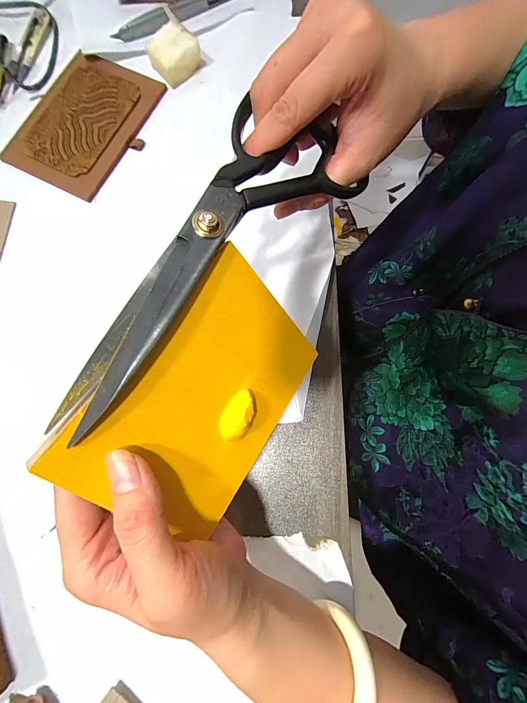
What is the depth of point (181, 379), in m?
0.171
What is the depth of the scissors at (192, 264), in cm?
16.6
